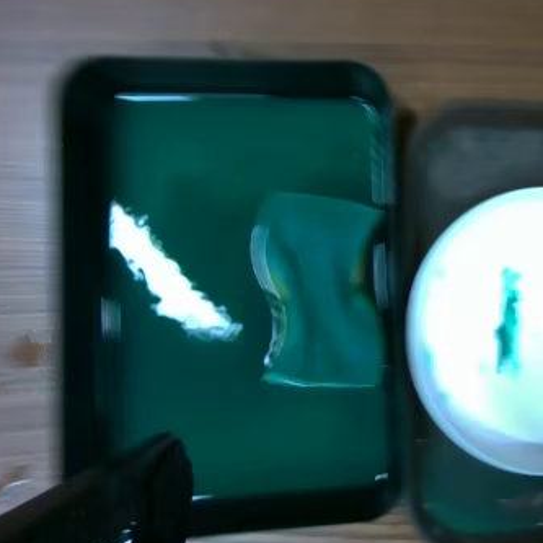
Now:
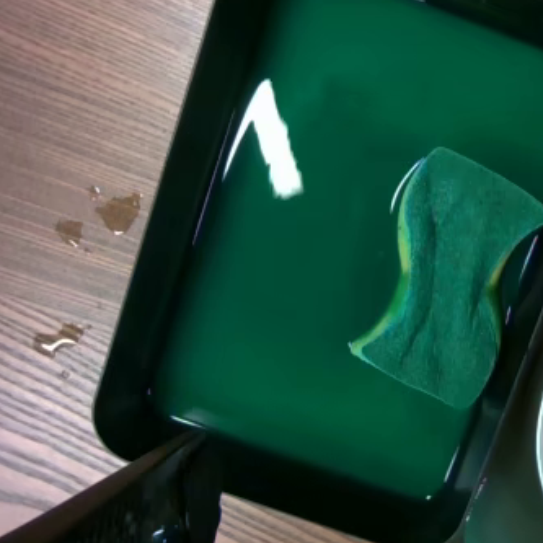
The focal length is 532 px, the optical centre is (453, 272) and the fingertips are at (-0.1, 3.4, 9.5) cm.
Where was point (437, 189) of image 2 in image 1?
[284, 225]
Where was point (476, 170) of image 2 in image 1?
[307, 199]
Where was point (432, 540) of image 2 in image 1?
[389, 501]
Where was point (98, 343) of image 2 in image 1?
[45, 471]
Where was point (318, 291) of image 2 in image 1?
[223, 344]
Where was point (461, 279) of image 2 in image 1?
[328, 285]
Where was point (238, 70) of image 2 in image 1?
[90, 198]
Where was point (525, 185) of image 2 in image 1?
[349, 196]
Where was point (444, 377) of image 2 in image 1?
[347, 367]
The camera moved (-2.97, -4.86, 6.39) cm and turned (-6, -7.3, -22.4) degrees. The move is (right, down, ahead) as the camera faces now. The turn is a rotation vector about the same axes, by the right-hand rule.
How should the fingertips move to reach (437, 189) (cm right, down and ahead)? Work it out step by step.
In image 1: (284, 225)
Lens distortion: small
Corrected for the turn = (284, 225) rotated by (6, 7.3, 22.4) degrees = (393, 124)
Shift in y = 124 - 189 = -65 px
Pixels from centre = 124 - 272 = -148 px
Depth = (focal length * move down - pixels from centre * move ahead) / shift = (532 * (-4.86) - (-148) * 6.39) / (-65) = (-2585.52 - (-945.72)) / (-65) = -1639.8 / (-65) = 25.2 cm
Right of the camera = (x - centre x) * depth / focal length = (437 - 453) * 25.2 / 532 = -0.8 cm
Down from the camera = (y - centre y) * depth / focal length = (189 - 272) * 25.2 / 532 = -3.9 cm
From the fingertips = (right, down, depth) - fingertips = (-0.8, -3.9, 25.2) - (-0.1, 3.4, 9.5) = (-0.7, -7.3, 15.7) cm
Is that point where the fingertips would close? no
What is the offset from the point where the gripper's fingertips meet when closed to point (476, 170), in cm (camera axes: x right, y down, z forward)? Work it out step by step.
In image 1: (307, 199)
Lens distortion: small
Corrected for the turn = (307, 199) rotated by (6, 7.3, 22.4) degrees = (423, 107)
Shift in y = 107 - 170 = -63 px
Pixels from centre = 107 - 272 = -165 px
Depth = (focal length * move down - pixels from centre * move ahead) / shift = (532 * (-4.86) - (-165) * 6.39) / (-63) = (-2585.52 - (-1054.35)) / (-63) = -1531.17 / (-63) = 24.3 cm
Right of the camera = (x - centre x) * depth / focal length = (476 - 453) * 24.3 / 532 = 1.1 cm
Down from the camera = (y - centre y) * depth / focal length = (170 - 272) * 24.3 / 532 = -4.7 cm
From the fingertips = (right, down, depth) - fingertips = (1.1, -4.7, 24.3) - (-0.1, 3.4, 9.5) = (1.2, -8.1, 14.8) cm
Is that point where the fingertips would close? no
